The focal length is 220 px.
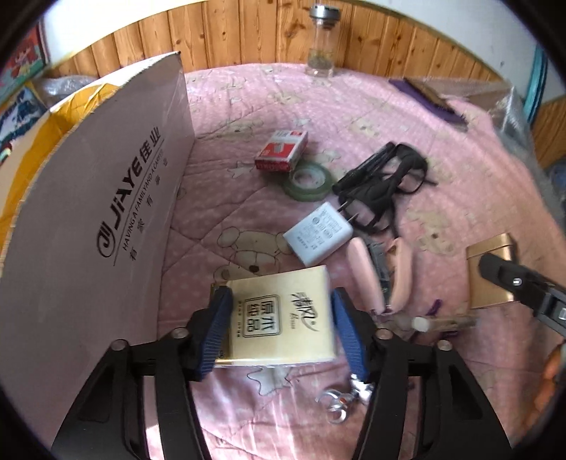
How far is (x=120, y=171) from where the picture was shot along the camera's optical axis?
0.10 m

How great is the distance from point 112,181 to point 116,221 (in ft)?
0.07

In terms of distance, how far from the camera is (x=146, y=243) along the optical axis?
0.13 metres

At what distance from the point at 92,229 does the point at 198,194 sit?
124 mm

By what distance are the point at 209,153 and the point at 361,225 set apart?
180 mm

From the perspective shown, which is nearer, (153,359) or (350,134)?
(153,359)

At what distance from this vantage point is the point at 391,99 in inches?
13.85

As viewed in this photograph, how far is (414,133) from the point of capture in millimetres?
283

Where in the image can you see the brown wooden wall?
(248, 35)

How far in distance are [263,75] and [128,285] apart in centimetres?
46.9

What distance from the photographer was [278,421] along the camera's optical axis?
10.1cm

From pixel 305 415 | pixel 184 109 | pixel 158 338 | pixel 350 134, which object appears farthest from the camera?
pixel 350 134

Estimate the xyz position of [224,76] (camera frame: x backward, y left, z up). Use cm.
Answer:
(-38.3, 12.3, 35.2)

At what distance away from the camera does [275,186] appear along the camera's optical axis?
0.664 feet

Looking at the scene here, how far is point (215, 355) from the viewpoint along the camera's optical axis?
0.271ft

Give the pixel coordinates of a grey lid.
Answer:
(325, 13)

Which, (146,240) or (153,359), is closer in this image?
(153,359)

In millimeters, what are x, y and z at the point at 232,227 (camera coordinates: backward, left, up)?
(-177, 39, 6)

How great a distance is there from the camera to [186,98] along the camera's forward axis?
18.6 cm
